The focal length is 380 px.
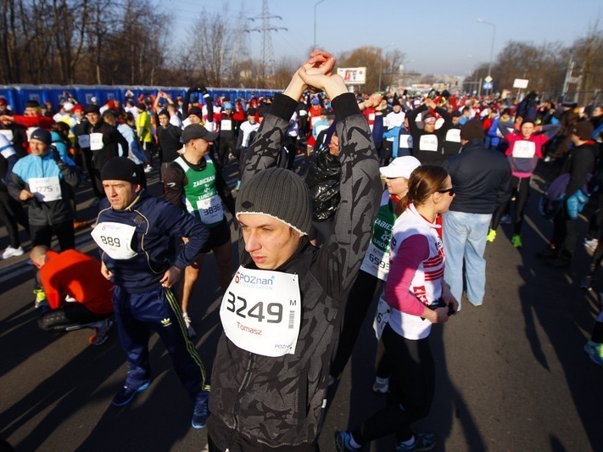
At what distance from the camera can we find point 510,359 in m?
3.76

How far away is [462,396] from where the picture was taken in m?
3.26

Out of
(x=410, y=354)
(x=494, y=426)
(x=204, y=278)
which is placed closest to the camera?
(x=410, y=354)

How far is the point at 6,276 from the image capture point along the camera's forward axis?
537 cm

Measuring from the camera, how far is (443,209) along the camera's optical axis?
100 inches

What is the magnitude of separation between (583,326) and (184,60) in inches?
1861

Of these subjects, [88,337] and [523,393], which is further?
[88,337]

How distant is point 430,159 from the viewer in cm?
754

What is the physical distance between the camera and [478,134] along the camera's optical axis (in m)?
4.65

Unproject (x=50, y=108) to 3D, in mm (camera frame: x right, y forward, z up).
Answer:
(-8883, 13576, 4176)

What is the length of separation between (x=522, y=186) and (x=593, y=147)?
137 cm

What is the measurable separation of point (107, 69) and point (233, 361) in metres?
41.5

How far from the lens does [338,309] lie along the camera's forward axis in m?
1.52

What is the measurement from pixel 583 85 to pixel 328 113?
80.3 ft

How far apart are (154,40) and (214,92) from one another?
1483 centimetres

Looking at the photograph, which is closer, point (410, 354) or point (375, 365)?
point (410, 354)

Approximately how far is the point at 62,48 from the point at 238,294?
1423 inches

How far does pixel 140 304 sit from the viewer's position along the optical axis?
2802 millimetres

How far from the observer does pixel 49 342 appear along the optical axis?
3.97 metres

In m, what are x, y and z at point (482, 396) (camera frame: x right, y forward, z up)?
(1.54, 3.26, -1.45)

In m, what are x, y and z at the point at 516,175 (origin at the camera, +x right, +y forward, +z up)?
(3.78, 6.76, 0.88)

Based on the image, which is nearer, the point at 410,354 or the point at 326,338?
the point at 326,338

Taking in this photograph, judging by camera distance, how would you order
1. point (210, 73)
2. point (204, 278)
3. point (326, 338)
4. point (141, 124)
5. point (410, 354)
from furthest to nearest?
point (210, 73) → point (141, 124) → point (204, 278) → point (410, 354) → point (326, 338)
